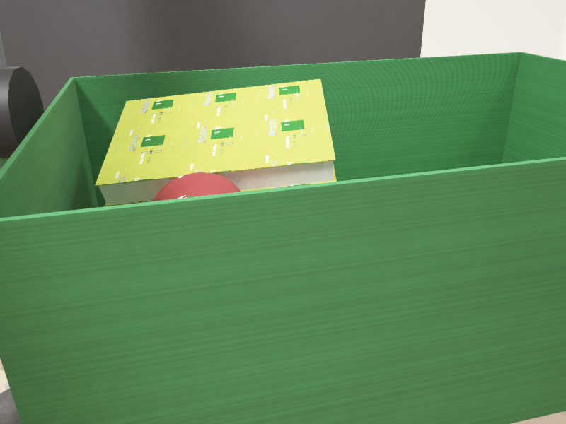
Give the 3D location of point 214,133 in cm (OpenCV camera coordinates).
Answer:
(-6.6, -7.5, 48.7)

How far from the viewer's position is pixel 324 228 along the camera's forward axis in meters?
0.28

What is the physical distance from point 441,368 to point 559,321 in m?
0.09

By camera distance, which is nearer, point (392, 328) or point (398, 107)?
point (392, 328)

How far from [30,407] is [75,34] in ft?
2.46

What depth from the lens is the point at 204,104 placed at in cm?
52.9

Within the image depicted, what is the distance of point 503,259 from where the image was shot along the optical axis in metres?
0.33

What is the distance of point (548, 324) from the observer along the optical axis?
1.188 feet

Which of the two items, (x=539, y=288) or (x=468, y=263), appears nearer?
(x=468, y=263)

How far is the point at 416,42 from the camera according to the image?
3.884ft

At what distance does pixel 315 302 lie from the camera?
0.997 feet

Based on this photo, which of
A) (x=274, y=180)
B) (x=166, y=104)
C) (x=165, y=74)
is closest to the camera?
(x=274, y=180)

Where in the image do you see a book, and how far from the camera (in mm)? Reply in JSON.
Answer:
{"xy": [221, 140], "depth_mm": 477}

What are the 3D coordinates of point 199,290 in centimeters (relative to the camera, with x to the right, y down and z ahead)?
(-4.7, 4.4, 28.1)

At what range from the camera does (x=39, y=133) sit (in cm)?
39.3

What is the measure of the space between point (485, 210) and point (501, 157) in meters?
0.52

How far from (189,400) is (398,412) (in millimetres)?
152

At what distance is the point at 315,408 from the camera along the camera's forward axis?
1.118 feet
